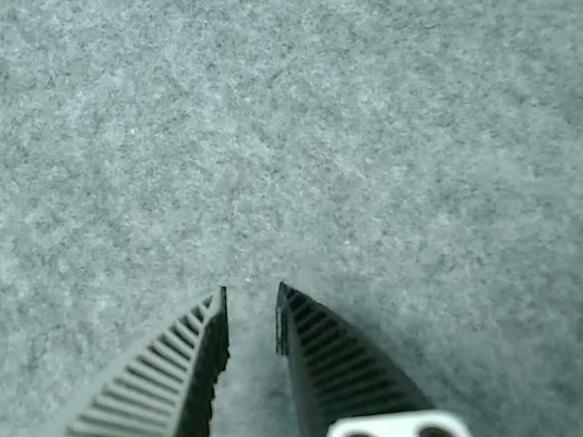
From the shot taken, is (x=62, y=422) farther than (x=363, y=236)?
No

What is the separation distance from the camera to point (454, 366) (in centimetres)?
16.2

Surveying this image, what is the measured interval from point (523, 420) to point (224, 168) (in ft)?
0.438

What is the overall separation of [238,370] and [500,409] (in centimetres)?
8.7

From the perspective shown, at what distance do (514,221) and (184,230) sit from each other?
0.391 ft

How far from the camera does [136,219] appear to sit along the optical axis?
0.577ft

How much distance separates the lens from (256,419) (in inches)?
6.30

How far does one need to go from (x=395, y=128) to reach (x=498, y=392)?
9.8 centimetres

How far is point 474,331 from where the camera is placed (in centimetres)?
16.4

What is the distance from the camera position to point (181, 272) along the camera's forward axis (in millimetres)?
171

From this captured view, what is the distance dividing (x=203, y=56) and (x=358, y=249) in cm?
9.9

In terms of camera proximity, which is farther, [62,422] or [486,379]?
[486,379]

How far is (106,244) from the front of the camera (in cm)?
17.4

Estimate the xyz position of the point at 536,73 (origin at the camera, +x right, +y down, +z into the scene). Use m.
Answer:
(0.093, -0.055, 0.185)

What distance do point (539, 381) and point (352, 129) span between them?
108mm

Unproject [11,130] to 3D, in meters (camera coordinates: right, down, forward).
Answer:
(-0.113, -0.036, 0.185)

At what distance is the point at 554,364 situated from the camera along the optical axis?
162 mm

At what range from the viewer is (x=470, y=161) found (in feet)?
0.582

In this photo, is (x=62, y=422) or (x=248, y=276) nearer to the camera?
(x=62, y=422)

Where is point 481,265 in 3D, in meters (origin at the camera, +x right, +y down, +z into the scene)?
(0.066, 0.016, 0.169)

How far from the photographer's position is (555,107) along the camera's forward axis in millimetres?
181
